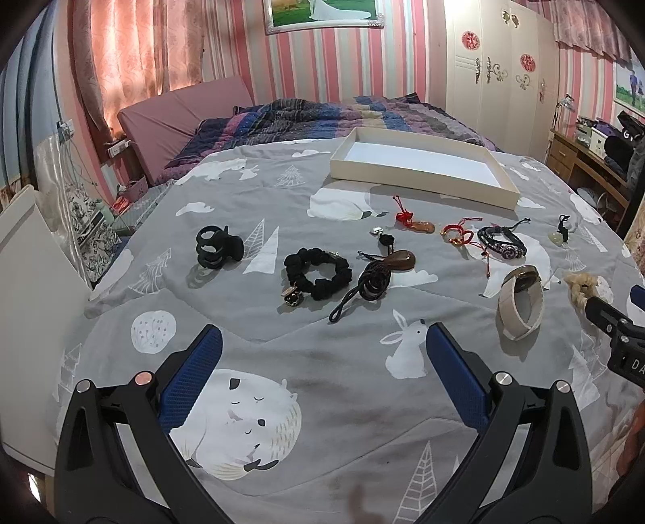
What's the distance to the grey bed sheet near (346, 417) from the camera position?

The grey bed sheet near (346, 417) sits about 0.149m away.

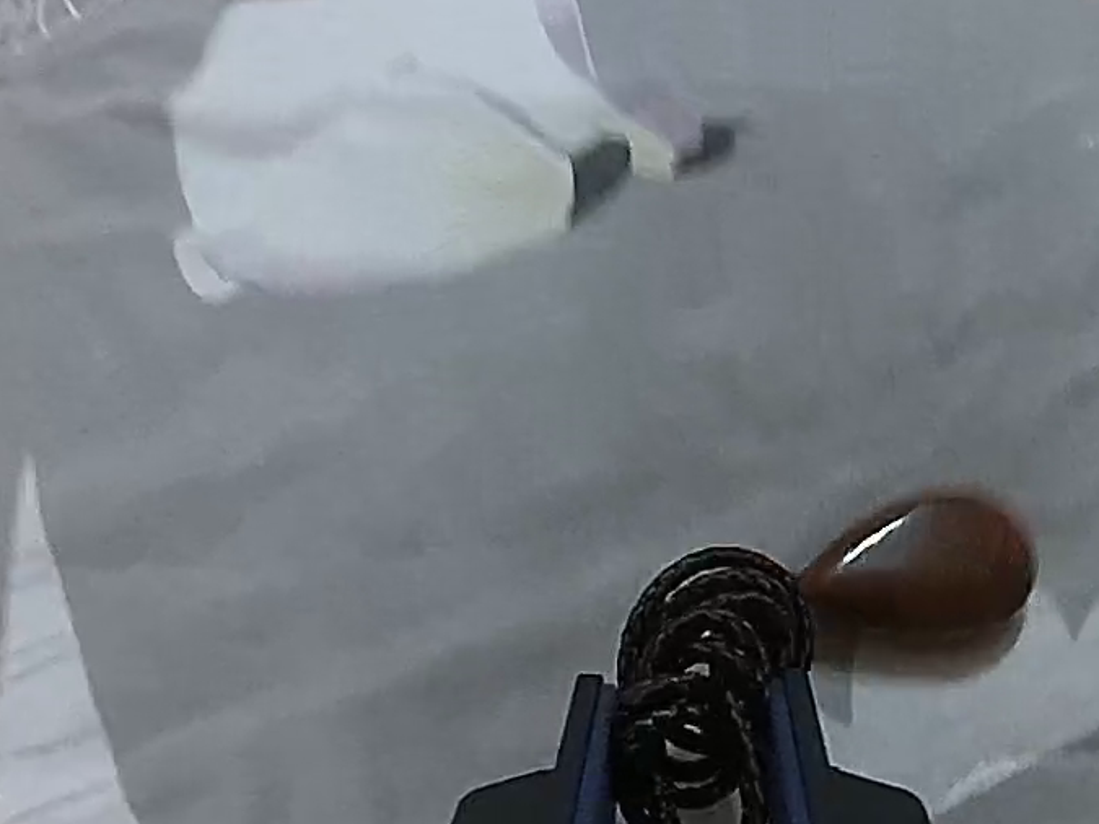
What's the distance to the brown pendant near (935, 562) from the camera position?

The brown pendant near (935, 562) sits about 0.147m away.

